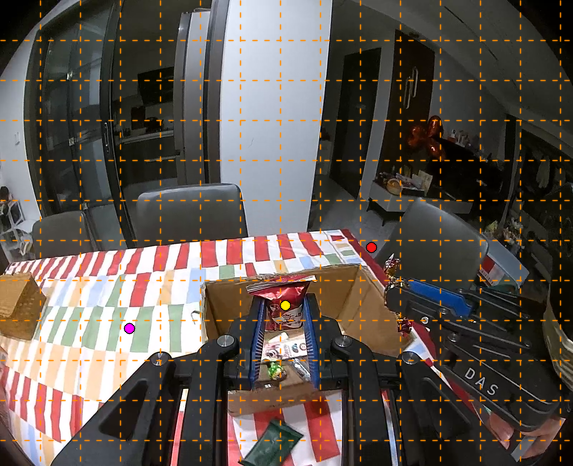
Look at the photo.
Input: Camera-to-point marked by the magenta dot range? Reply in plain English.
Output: The point marked by the magenta dot is at a depth of 13.1 in.
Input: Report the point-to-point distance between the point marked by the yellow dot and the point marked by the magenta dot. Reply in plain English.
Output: Measured in 3D, the distance from the point marked by the yellow dot to the point marked by the magenta dot is 15.8 in.
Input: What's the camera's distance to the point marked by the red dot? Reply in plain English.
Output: The point marked by the red dot has a depth from the camera of 75.4 in.
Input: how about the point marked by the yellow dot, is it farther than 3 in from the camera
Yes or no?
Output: Yes
